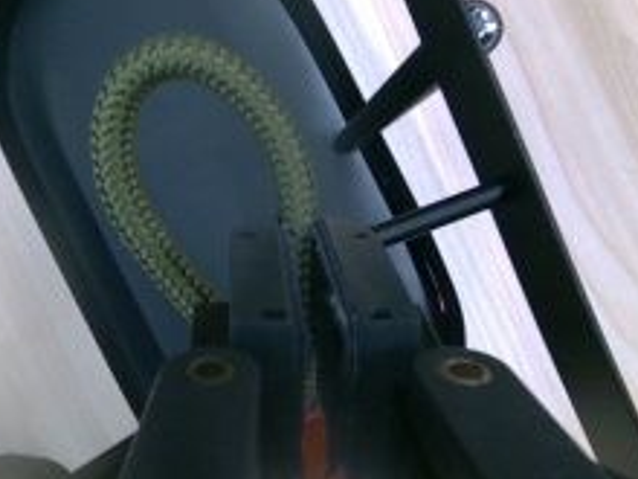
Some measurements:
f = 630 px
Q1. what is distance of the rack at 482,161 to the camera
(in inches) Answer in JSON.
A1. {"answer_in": 5.1}

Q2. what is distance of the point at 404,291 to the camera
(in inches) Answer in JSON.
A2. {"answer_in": 3.3}

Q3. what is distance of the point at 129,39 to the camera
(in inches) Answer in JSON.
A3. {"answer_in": 11.7}

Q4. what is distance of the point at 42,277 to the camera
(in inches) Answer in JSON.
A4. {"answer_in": 11.7}

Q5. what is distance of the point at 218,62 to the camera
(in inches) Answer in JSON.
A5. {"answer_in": 3.8}

